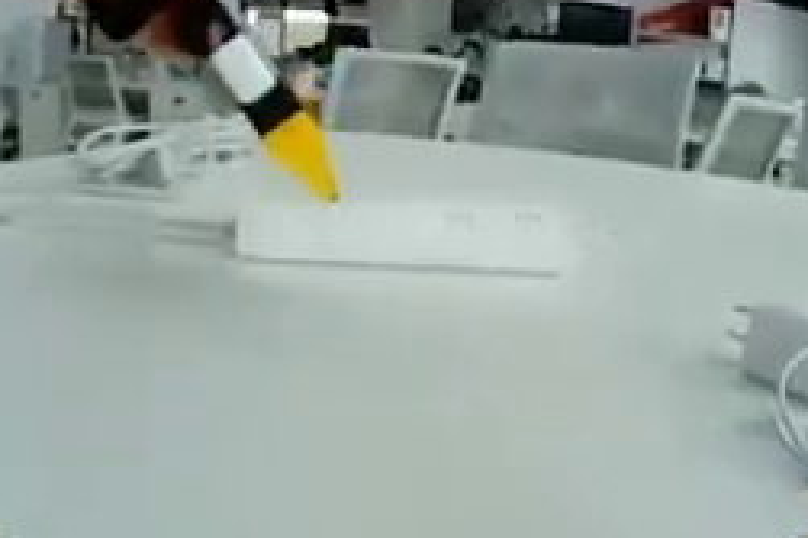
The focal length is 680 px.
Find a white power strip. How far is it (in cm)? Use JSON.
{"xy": [416, 236], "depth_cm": 39.4}
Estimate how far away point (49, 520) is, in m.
0.153
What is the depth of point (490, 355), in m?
0.284
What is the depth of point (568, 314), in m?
0.343
